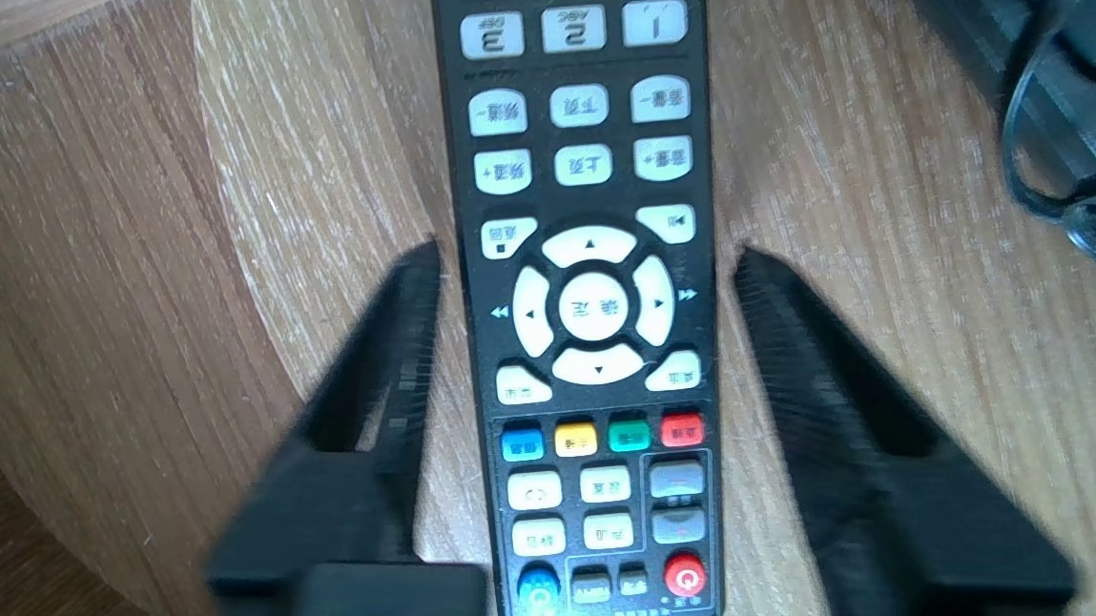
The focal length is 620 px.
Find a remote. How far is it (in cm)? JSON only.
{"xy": [585, 120], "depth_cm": 10.4}
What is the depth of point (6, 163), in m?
0.231
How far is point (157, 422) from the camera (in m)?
0.247
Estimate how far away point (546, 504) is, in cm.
11.5
